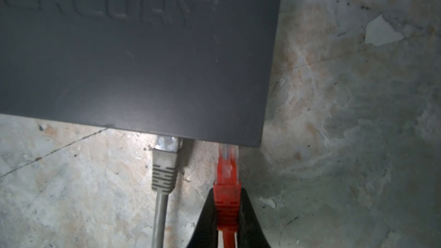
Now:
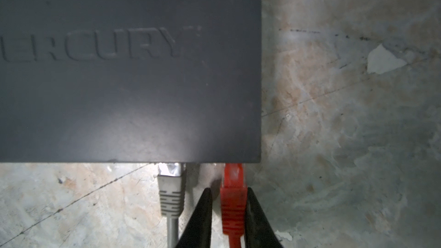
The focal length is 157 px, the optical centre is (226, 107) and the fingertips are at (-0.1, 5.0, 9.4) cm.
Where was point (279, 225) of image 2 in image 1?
[263, 192]
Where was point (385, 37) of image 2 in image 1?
[386, 8]
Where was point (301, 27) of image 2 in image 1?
out of view
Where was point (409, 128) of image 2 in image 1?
[399, 104]
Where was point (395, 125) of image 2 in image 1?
[387, 100]
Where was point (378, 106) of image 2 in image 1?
[371, 79]
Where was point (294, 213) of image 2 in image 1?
[279, 180]
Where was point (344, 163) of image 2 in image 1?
[333, 134]
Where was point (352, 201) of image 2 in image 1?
[338, 173]
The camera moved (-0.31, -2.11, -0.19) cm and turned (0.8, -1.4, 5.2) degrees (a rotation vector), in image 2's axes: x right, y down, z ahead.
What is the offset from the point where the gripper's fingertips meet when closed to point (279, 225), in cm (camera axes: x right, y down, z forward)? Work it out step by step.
Match in image 1: (263, 192)
Lens distortion: small
With the camera's turn undone = (263, 192) rotated by (-0.8, 1.4, -5.2) degrees = (275, 191)
Shift in y = 191 - 225 = -34 px
Pixels from centre = 191 - 107 = 84 px
Depth = (focal length * move down - pixels from centre * move ahead) / shift = (157 * (-2.11) - 84 * (-0.19)) / (-34) = (-331.27 - (-15.96)) / (-34) = -315.31 / (-34) = 9.3 cm
Right of the camera ~ 3.1 cm
Down from the camera ~ 6.6 cm
Offset = (right, down, depth) - fingertips = (3.1, 6.6, 9.3) - (-0.1, 5.0, 9.4) = (3.2, 1.6, -0.1) cm
Would closing now pinch that exact spot? maybe
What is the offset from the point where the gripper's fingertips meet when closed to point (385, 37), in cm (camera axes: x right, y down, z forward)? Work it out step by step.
Match in image 1: (386, 8)
Lens distortion: small
With the camera's turn undone = (386, 8) rotated by (-0.8, 1.4, -5.2) degrees = (383, -6)
Shift in y = -6 - 37 = -43 px
Pixels from centre = -6 - 107 = -113 px
Depth = (focal length * move down - pixels from centre * move ahead) / shift = (157 * (-2.11) - (-113) * (-0.19)) / (-43) = (-331.27 - 21.47) / (-43) = -352.74 / (-43) = 8.2 cm
Right of the camera ~ 8.4 cm
Down from the camera ~ -3.5 cm
Offset = (right, down, depth) - fingertips = (8.4, -3.5, 8.2) - (-0.1, 5.0, 9.4) = (8.5, -8.5, -1.2) cm
Would closing now pinch that exact spot? no
